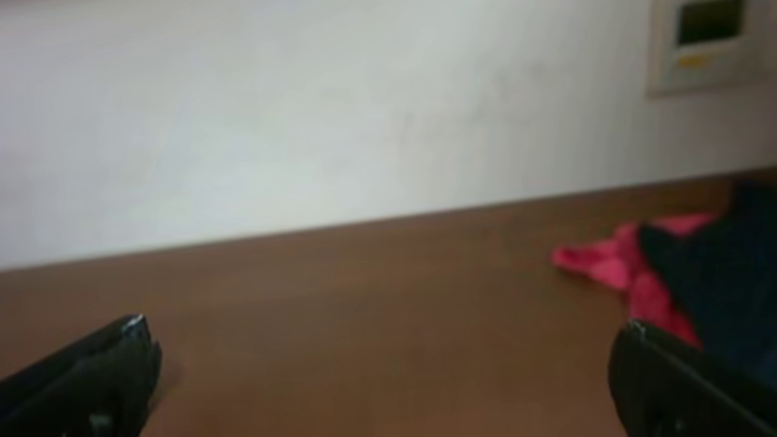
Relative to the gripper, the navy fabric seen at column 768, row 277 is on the right.
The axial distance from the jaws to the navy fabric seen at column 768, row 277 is 259 millimetres.
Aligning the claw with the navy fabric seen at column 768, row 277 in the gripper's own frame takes 317 millimetres right and 185 millimetres down.
